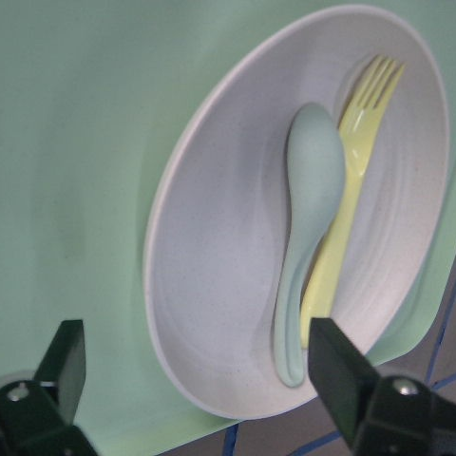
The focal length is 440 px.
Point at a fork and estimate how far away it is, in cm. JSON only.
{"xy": [360, 123], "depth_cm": 22.8}
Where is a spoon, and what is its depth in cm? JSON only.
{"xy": [315, 156], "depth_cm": 20.7}
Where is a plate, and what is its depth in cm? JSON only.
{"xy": [218, 223], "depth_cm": 20.7}
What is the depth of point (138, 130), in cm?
17.5
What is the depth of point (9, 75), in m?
0.15
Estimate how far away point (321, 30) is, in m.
0.18
